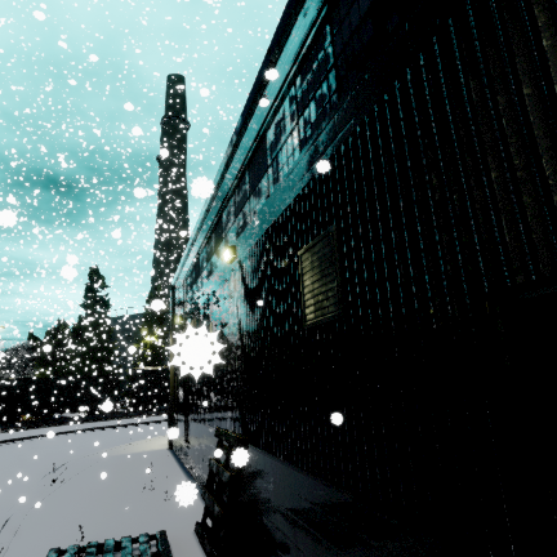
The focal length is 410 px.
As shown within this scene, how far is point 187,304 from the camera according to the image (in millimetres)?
17290

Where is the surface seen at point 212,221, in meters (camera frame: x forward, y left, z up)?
(11.65, 1.89, 1.67)

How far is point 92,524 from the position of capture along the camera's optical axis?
9.30 meters

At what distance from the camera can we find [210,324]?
36.5ft

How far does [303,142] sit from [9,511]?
493 inches

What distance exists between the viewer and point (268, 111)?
6.92 meters

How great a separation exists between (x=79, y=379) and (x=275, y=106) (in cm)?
4495

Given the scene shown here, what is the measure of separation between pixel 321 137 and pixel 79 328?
57.8m

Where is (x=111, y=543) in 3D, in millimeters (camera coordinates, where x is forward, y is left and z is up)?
(7471, 2945, -4644)

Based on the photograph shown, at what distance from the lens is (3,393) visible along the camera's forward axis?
36.0 m

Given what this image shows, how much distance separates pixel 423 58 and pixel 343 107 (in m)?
1.30

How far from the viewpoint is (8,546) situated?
8.18 metres

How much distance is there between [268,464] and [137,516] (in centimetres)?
524

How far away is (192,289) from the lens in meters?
16.0

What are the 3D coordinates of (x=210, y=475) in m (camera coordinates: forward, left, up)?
(8.70, 1.40, -4.03)

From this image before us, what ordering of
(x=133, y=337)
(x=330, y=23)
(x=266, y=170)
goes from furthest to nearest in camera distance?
(x=133, y=337), (x=266, y=170), (x=330, y=23)

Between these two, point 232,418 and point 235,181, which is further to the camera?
point 235,181

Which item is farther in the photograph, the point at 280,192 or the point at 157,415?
the point at 157,415

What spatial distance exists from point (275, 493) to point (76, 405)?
4398 cm

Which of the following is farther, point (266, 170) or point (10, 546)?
point (10, 546)

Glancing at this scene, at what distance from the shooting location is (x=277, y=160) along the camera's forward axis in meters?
6.81

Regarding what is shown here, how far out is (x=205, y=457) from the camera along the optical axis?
11.4 meters

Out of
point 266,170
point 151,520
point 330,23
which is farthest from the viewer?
point 151,520
